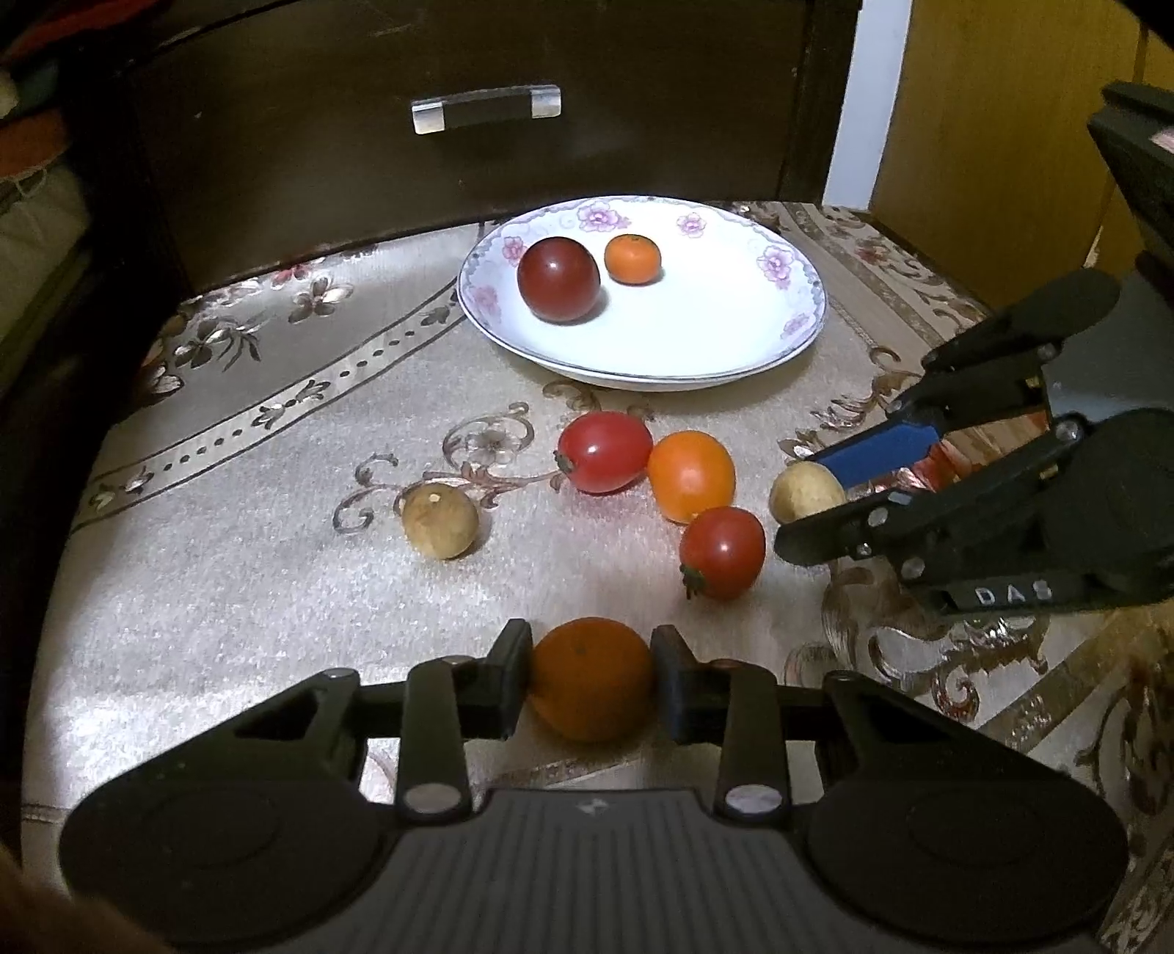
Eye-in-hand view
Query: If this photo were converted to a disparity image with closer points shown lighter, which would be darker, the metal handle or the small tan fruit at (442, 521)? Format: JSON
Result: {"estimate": "the metal handle"}
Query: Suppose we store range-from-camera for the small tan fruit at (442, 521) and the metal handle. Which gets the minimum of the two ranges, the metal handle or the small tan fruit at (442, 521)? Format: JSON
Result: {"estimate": "the small tan fruit"}
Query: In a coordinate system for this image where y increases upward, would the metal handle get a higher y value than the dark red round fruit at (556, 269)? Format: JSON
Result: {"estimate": "yes"}
